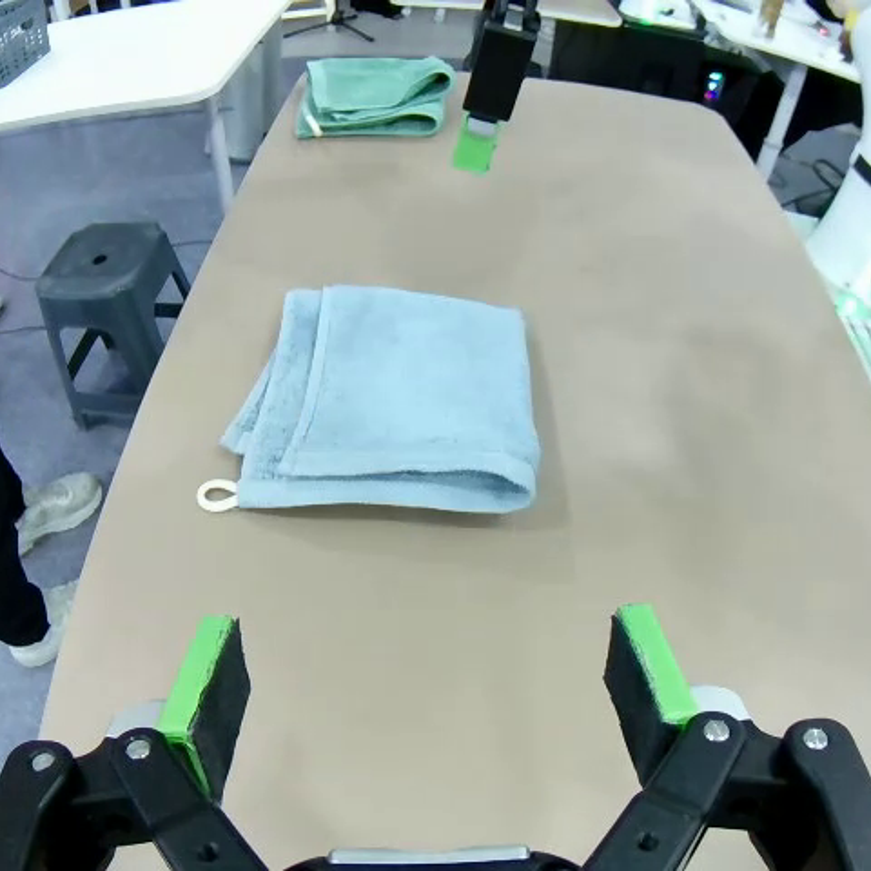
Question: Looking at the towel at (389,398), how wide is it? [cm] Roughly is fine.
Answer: 20 cm.

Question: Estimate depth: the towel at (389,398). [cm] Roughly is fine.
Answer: 45 cm.

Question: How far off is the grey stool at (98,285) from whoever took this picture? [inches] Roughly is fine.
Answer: 48 in.

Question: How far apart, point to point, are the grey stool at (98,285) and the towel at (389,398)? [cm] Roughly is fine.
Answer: 105 cm.

